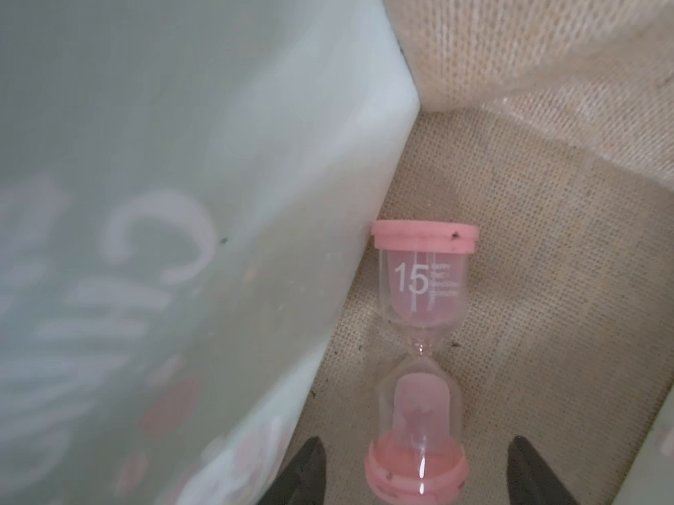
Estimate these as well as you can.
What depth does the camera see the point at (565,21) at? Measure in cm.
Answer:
7cm.
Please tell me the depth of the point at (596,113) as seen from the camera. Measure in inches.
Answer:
4in.
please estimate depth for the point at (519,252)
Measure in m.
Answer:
0.15m.
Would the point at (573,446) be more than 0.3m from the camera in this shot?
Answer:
No.
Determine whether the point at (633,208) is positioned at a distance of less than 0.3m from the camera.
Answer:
Yes.
